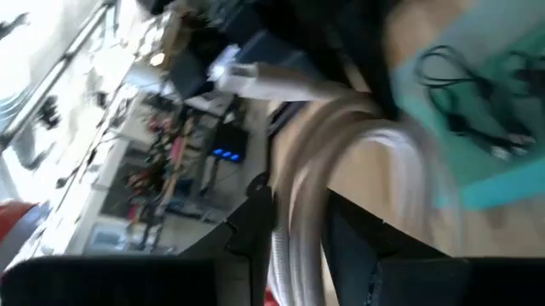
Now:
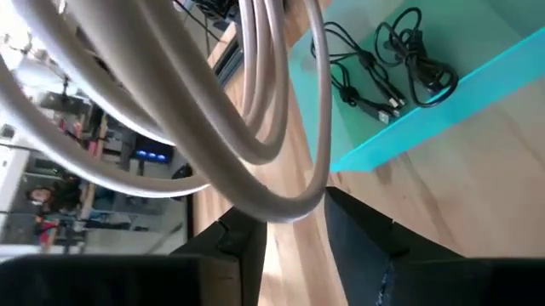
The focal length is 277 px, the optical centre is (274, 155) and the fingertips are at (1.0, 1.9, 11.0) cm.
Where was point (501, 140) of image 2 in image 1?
out of view
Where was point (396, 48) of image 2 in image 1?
[531, 80]
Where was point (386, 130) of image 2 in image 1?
[505, 171]
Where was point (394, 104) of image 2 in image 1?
[515, 140]
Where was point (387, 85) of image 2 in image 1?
[507, 119]
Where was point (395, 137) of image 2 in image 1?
[515, 178]
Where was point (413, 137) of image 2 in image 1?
[539, 181]
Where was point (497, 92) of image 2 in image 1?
out of view
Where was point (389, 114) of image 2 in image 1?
[508, 150]
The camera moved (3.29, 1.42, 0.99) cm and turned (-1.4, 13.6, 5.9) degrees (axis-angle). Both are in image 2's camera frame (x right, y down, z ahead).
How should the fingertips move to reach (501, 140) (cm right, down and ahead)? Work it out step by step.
Same point in image 1: out of view, so can't triangulate
Depth ≈ 22.6 cm
Right of the camera ≈ 18.9 cm
Down from the camera ≈ -1.2 cm
Offset = (right, down, depth) - fingertips = (18.9, -1.2, 22.6) - (1.0, 1.9, 11.0) = (17.9, -3.1, 11.6) cm
Between the fingers? no
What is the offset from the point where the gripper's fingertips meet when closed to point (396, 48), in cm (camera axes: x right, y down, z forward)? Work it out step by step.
Same point in image 1: (531, 80)
Lens distortion: small
Corrected for the turn = (531, 80) rotated by (1.4, -13.6, -5.9) degrees = (423, 66)
Parallax in x = 423 - 396 = 27 px
Pixels from centre = 423 - 274 = 149 px
Depth = (focal length * move right - pixels from centre * move ahead) / parallax = (277 * 3.29 - 149 * 0.99) / 27 = (911.33 - 147.51) / 27 = 763.82 / 27 = 28.3 cm
Right of the camera ≈ 12.6 cm
Down from the camera ≈ -11.1 cm
Offset = (right, down, depth) - fingertips = (12.6, -11.1, 28.3) - (1.0, 1.9, 11.0) = (11.6, -13.0, 17.3) cm
Between the fingers? no
